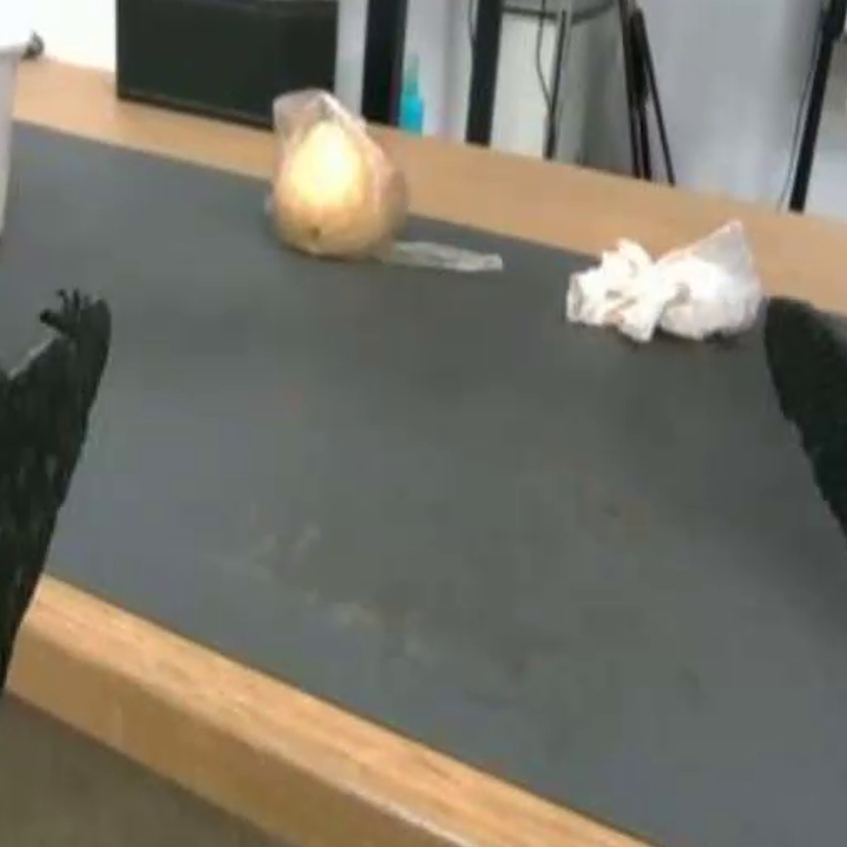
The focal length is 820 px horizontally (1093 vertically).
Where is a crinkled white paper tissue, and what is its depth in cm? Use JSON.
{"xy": [697, 290], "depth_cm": 47.5}
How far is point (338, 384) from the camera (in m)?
0.390
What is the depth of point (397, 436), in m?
0.359
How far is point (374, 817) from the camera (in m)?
0.213
